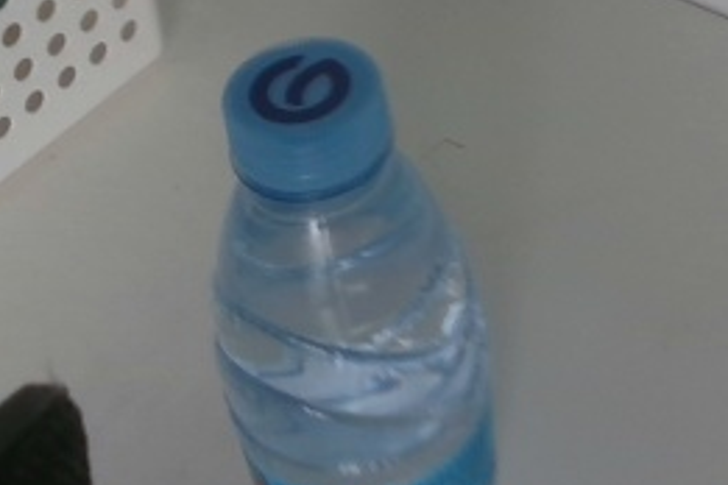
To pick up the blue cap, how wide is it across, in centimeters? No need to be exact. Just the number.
3
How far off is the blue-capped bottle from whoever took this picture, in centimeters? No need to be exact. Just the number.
25
